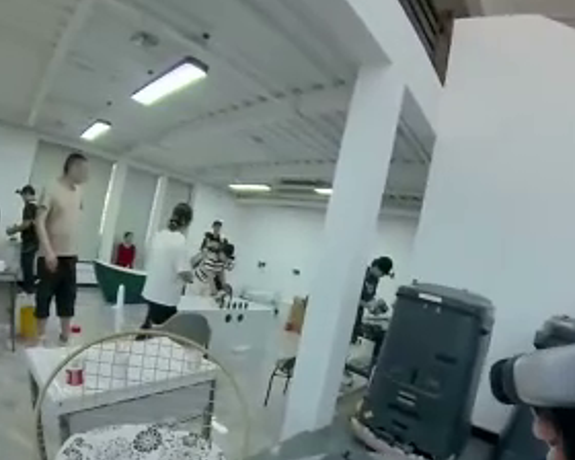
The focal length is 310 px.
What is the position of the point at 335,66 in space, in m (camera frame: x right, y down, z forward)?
(0.337, -1.276, 2.321)

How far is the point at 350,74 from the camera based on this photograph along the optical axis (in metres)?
2.384

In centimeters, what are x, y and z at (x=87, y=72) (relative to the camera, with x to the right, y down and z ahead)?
(-206.1, -166.1, 293.0)

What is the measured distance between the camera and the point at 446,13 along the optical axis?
2624 mm

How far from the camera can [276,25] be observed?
2.018 meters

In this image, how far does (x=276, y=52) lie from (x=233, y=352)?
3.178 m

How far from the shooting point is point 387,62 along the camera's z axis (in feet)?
5.713

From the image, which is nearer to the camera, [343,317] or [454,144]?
[343,317]

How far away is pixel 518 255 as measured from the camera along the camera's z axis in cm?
178.8

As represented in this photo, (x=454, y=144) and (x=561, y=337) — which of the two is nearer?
(x=561, y=337)

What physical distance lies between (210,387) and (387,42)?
204.4cm

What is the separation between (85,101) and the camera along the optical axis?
3.584 m

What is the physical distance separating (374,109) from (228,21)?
122.4cm

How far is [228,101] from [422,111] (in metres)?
2.004

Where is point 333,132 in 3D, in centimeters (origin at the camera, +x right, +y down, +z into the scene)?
(48.4, -108.1, 338.2)

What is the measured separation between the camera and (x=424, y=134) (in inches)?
94.78

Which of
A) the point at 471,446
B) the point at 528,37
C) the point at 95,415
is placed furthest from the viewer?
the point at 528,37

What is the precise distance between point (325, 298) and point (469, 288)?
112.0 cm

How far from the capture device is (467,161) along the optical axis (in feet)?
7.055

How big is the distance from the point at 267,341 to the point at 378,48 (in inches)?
144.66

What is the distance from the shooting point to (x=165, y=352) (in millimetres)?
1300

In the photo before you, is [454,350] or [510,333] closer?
[454,350]

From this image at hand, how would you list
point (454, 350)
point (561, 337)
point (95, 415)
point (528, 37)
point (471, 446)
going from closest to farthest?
1. point (95, 415)
2. point (561, 337)
3. point (454, 350)
4. point (471, 446)
5. point (528, 37)
